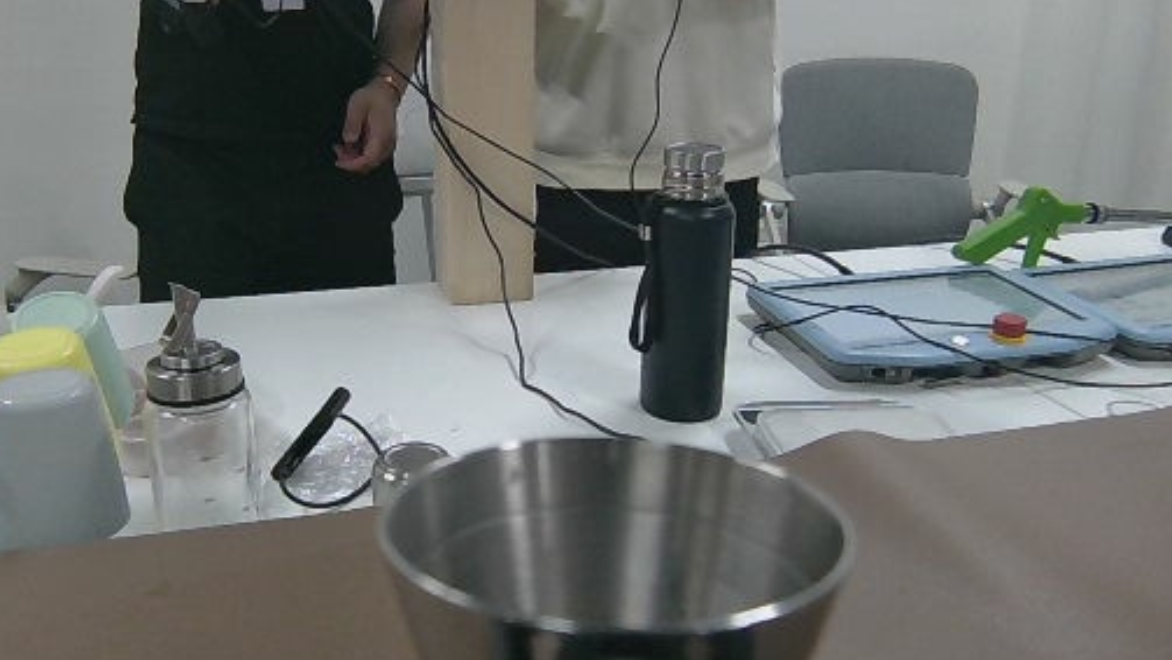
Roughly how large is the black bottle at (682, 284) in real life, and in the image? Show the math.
True size: about 22.7 cm
Edges: (673, 418), (693, 144)
Size in pixels = sqrt((693 - 673)^2 + (418 - 144)^2) = 275 px
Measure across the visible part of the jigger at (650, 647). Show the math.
True size: about 7.1 cm
Edges: (418, 647), (814, 647)
Size in pixels = 814 - 418 = 396 px
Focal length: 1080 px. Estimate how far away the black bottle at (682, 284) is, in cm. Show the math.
Distance from the camera = focal length * true size / size in pixels = 1080 * 22.7 / 275 = 89.1 cm
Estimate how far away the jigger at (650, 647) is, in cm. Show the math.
Distance from the camera = focal length * true size / size in pixels = 1080 * 7.1 / 396 = 19.4 cm
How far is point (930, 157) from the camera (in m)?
2.412
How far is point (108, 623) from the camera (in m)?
0.469
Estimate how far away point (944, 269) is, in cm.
120.3
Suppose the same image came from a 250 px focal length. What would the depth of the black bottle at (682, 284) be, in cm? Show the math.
Distance from the camera = focal length * true size / size in pixels = 250 * 22.7 / 275 = 20.6 cm
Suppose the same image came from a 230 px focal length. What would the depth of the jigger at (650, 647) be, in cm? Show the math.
Distance from the camera = focal length * true size / size in pixels = 230 * 7.1 / 396 = 4.1 cm
